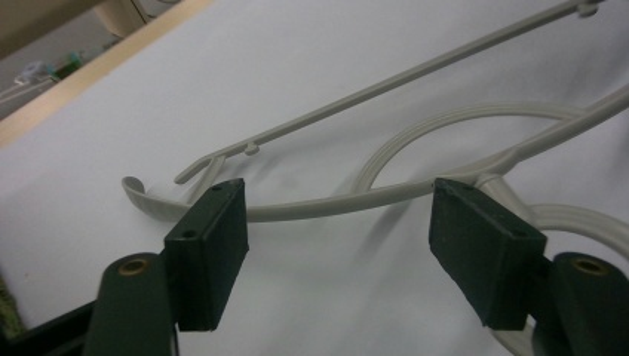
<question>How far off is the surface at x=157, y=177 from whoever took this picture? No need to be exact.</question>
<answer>about 0.25 m</answer>
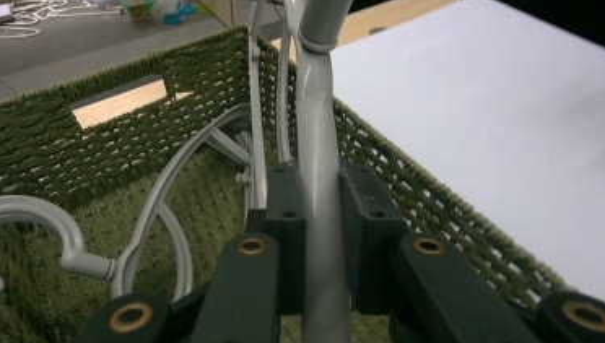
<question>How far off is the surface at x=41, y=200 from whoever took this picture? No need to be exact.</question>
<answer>about 0.21 m</answer>
